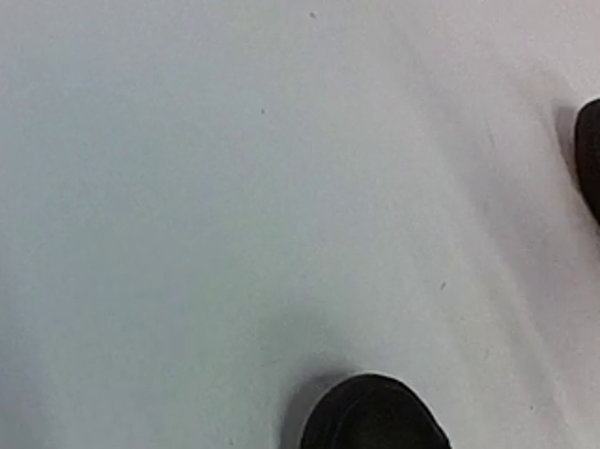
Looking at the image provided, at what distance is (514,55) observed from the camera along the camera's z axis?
0.556m

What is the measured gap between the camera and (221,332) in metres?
0.333

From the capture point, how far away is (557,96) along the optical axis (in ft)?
1.811

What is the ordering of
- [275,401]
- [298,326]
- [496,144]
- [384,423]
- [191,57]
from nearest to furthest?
[384,423], [275,401], [298,326], [191,57], [496,144]

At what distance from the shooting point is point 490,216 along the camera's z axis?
44.6cm

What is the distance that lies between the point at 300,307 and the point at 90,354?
11.9cm

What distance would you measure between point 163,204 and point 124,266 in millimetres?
46

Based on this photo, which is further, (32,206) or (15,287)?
(32,206)

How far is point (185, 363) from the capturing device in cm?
31.8

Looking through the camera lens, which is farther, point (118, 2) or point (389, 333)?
point (118, 2)

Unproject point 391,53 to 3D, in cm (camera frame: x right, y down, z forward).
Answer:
(7.5, -13.4, 49.0)

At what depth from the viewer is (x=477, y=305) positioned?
0.404 metres

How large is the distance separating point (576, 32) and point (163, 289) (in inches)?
20.94

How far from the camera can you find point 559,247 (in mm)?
459

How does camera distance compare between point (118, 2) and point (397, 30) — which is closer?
point (118, 2)

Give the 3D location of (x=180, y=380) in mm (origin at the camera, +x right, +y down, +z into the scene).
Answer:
(-60, 79, 312)

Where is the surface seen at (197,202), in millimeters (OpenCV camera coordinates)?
(-59, -13, 364)

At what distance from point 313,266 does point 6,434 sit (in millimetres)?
194

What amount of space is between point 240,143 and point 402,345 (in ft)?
0.519

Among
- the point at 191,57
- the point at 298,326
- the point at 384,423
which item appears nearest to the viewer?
the point at 384,423

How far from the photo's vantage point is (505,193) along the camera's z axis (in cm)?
46.2

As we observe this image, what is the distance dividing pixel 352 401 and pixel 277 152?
0.559ft

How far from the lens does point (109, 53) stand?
15.55 inches
